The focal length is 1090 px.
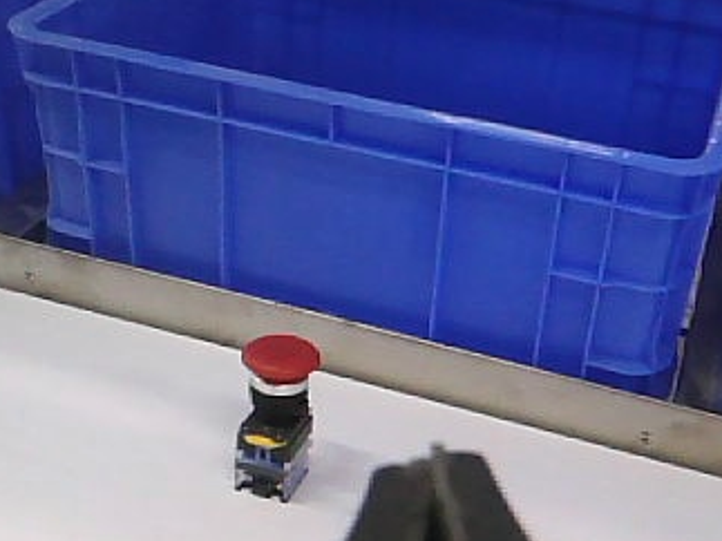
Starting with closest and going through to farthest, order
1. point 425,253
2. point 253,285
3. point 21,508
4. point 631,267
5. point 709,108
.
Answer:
point 21,508
point 631,267
point 425,253
point 253,285
point 709,108

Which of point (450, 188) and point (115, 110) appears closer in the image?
point (450, 188)

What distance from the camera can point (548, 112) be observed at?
84.8cm

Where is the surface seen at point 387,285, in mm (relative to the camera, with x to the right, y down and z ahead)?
(16, 8, 641)

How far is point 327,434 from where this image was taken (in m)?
0.602

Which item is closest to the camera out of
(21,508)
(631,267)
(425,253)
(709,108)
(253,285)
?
(21,508)

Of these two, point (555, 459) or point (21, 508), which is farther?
point (555, 459)

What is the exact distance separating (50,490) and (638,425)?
31.0 cm

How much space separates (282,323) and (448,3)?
12.50 inches

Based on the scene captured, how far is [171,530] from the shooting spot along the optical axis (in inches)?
20.64

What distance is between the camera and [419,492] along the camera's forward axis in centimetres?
10.5

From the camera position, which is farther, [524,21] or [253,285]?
[524,21]

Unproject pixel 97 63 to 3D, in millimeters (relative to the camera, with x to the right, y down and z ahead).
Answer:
(-150, -118, 633)

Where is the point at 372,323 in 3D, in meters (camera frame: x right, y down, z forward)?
(0.007, 0.032, 0.659)

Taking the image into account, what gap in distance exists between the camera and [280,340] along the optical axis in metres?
0.544

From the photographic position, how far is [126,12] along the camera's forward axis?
0.749m

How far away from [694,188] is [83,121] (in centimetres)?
35.6

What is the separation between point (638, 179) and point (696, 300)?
161 millimetres

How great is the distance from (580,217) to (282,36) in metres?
0.409

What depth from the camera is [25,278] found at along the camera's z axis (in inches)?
28.56

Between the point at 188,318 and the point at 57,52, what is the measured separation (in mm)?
176

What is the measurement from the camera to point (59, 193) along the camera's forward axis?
0.701 metres

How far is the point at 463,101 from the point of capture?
0.870 m
